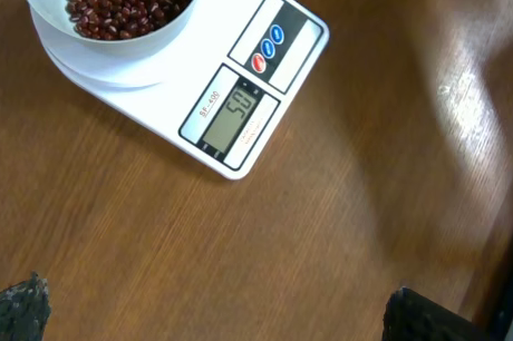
> Left or right: where is the bowl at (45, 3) relative to the jaws?
From what I can see, left.
> What two moves in the plane at right angles to the fingers would put the TCP in line with the scale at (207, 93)?
You'd go 0.011 meters left and 0.007 meters up.
> In the approach direction, what's the distance between the fingertips and the bowl?
0.191 meters or so.
> remaining TCP advance to the scale?
That'd be 0.210 meters.
